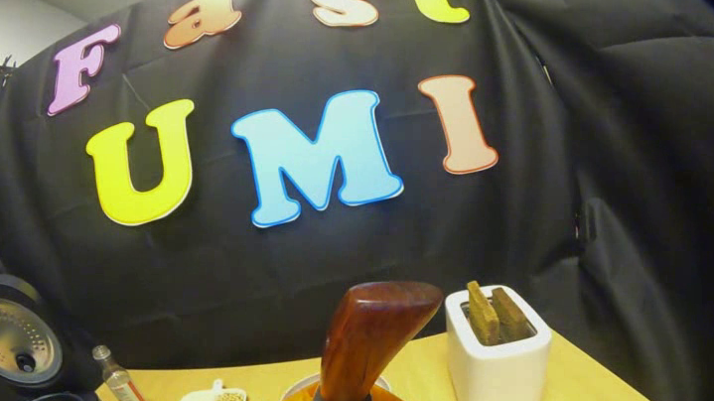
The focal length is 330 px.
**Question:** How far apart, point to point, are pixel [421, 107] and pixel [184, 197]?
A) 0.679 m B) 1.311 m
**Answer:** A) 0.679 m

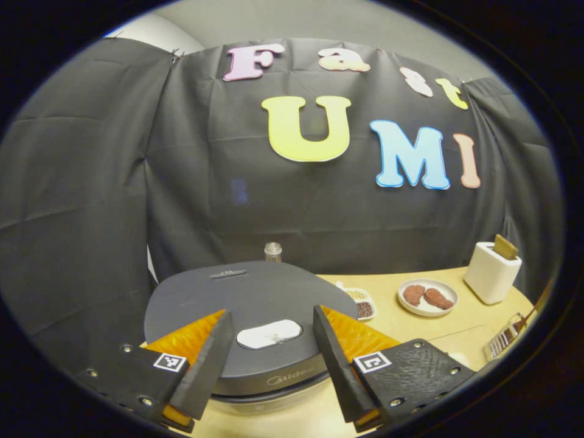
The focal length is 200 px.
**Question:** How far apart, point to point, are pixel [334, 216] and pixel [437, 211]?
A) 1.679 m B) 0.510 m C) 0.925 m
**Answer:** B) 0.510 m

